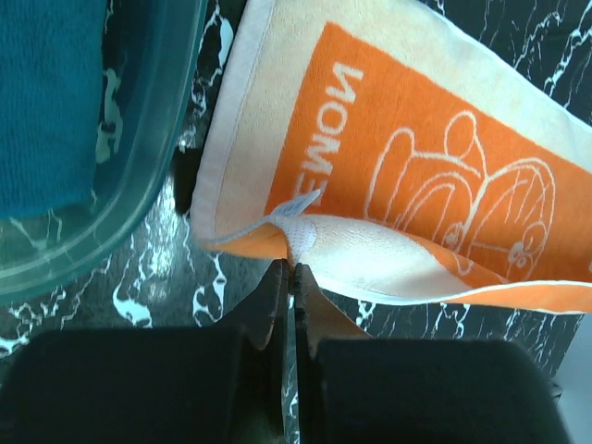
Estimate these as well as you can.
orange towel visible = Yes
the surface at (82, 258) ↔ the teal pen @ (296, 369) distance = Not found
